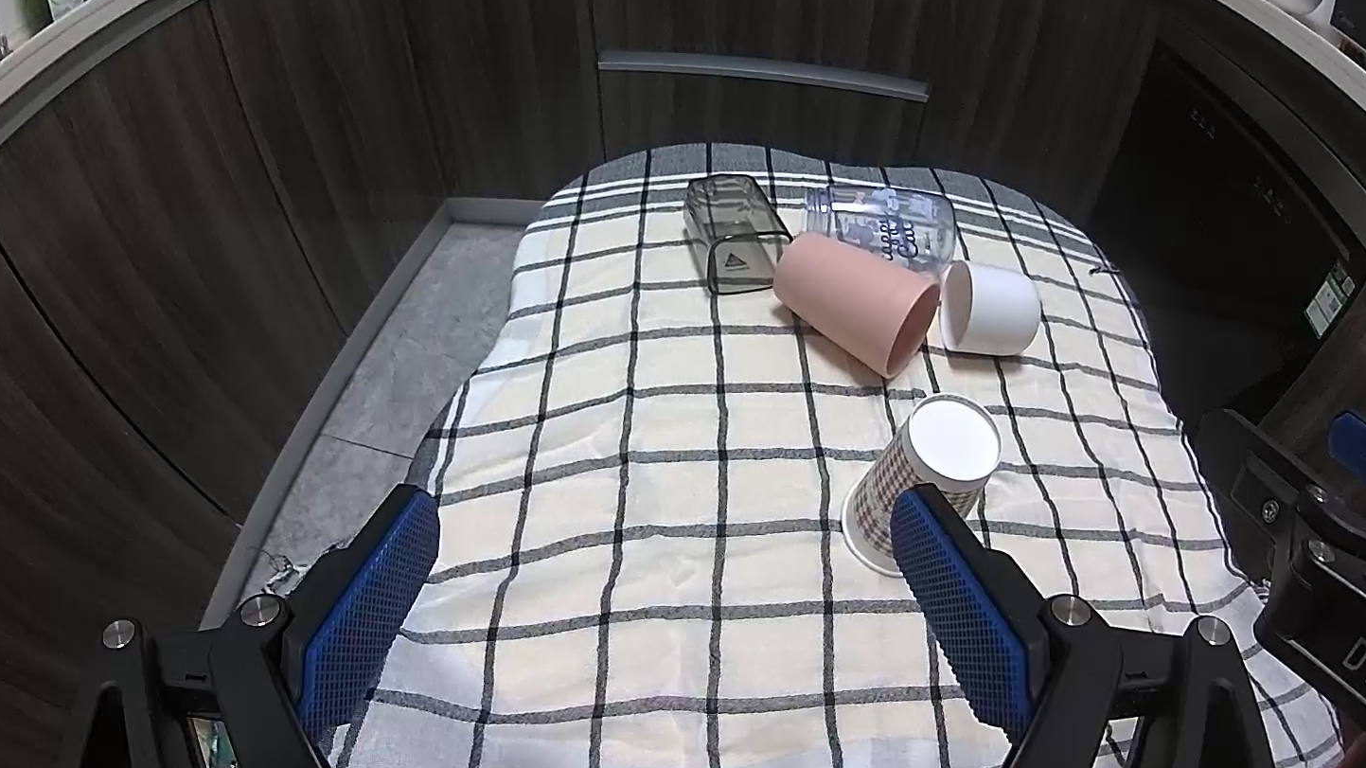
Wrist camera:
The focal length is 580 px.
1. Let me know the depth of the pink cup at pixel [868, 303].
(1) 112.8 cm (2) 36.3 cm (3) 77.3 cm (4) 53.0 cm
2
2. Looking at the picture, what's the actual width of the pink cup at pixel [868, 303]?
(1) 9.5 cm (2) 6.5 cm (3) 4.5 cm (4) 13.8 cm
2
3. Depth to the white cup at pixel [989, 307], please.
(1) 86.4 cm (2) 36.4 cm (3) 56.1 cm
2
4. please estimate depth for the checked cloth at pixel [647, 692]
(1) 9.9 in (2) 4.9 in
1
